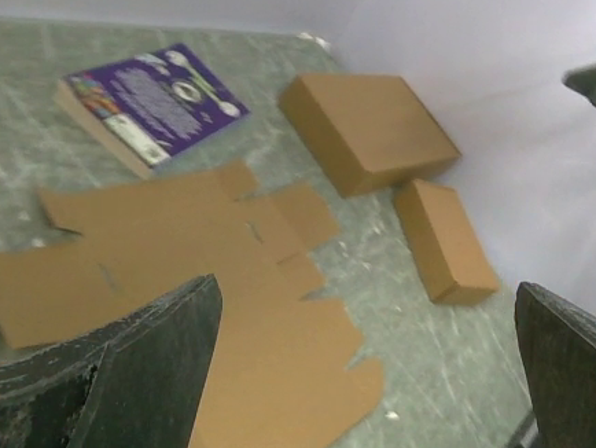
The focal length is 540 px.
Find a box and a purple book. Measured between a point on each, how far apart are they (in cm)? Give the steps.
Box: at (364, 125), depth ~ 78.1 cm
Purple book: at (159, 101), depth ~ 62.1 cm
Difference across the image ~ 23.5 cm
Depth difference = 78.1 - 62.1 = 16.0 cm
Straight-line distance = sqrt(difference across the image**2 + depth difference**2) = sqrt(23.5**2 + 16.0**2) = 28.4 cm
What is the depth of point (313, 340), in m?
0.576
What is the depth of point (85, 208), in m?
0.506
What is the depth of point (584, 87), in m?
0.540
